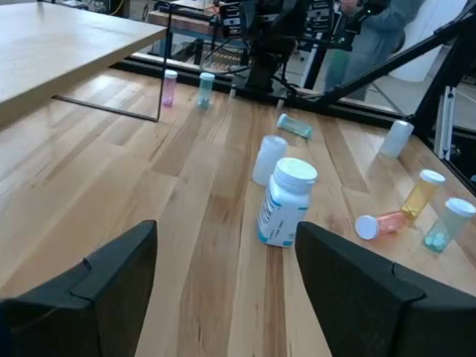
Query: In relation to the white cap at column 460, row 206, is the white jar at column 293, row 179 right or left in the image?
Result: Left
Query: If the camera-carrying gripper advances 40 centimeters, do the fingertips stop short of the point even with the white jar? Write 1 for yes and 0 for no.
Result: 0
